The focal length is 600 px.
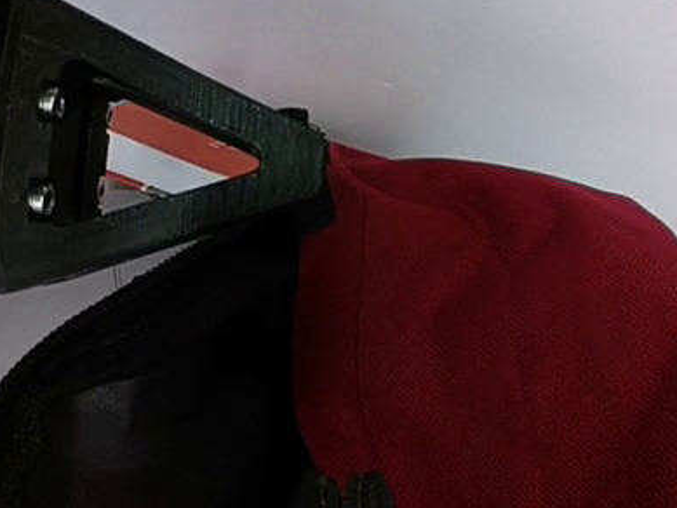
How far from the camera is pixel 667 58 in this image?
46.9cm

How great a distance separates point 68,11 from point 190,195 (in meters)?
0.050

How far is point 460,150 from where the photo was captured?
2.016 ft

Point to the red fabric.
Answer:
(528, 347)

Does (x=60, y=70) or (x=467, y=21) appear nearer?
(x=60, y=70)

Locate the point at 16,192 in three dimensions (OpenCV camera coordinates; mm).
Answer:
(-67, -11, 112)

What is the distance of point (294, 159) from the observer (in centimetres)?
13.5

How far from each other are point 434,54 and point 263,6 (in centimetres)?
16.6

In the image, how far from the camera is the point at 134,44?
12.4cm

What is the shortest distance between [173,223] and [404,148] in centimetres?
52.3

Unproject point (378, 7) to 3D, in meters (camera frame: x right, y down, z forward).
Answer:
(0.035, -0.218, 0.501)

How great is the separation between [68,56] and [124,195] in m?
0.377

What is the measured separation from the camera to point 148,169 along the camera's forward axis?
47.7 centimetres

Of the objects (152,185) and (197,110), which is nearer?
(197,110)

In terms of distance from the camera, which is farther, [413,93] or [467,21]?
[413,93]

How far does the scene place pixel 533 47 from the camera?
49.8 centimetres

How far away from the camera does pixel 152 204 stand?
0.415ft

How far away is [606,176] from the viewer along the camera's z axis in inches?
23.52
